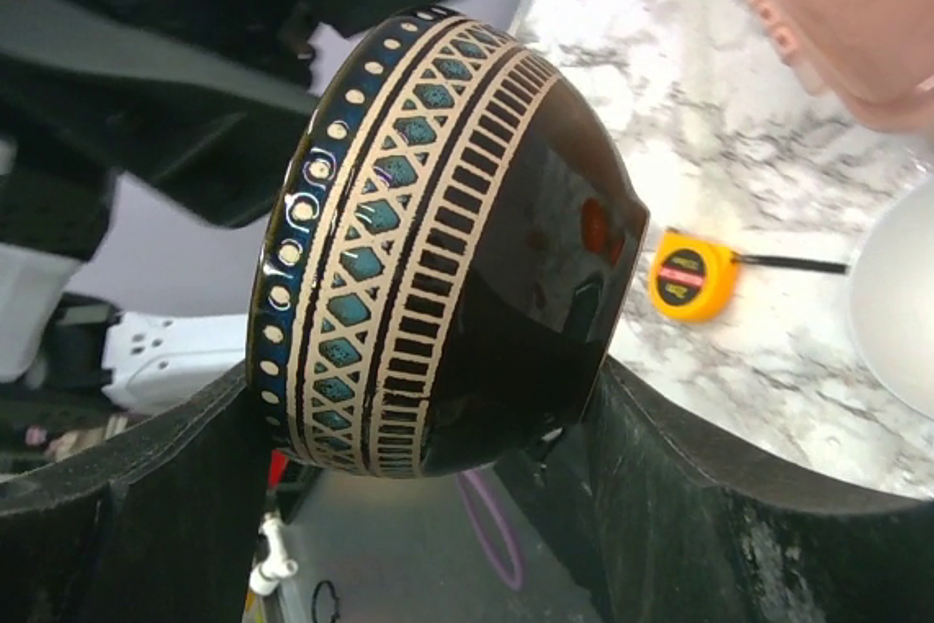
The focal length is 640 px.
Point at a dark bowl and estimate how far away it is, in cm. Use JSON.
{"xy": [460, 221], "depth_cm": 10.6}
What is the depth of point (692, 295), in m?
0.422
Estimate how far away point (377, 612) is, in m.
0.685
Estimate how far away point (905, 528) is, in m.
0.043
